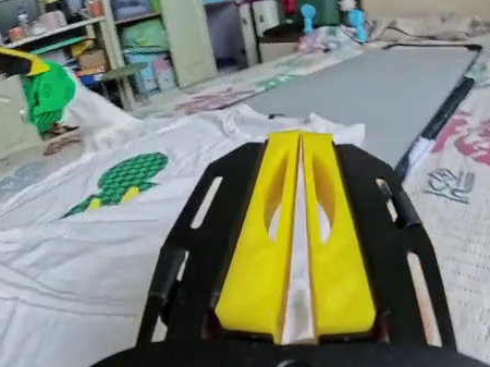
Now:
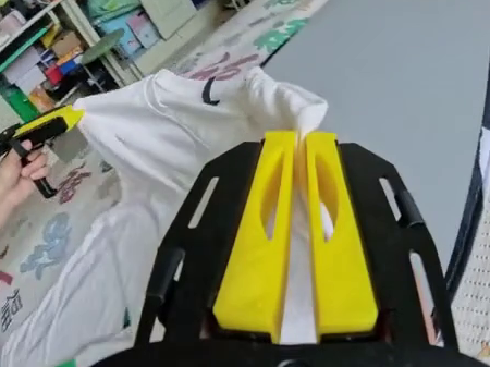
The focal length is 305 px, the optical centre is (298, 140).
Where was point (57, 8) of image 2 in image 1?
[95, 24]
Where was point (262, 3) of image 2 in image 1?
[273, 64]
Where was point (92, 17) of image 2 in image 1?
[123, 45]
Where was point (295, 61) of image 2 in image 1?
[283, 94]
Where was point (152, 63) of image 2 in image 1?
[163, 100]
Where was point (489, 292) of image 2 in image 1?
hidden
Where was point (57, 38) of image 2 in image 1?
[86, 51]
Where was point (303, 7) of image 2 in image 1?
[305, 68]
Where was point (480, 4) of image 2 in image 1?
[451, 78]
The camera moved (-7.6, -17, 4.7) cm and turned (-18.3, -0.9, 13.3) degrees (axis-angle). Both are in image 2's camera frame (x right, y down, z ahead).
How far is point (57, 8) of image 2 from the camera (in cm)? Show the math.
In image 1: (95, 24)
Lens distortion: too large to triangulate
Estimated depth ≈ 173.2 cm
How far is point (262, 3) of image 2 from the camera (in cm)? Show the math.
In image 1: (273, 64)
Lens distortion: too large to triangulate
Estimated depth ≈ 110.4 cm
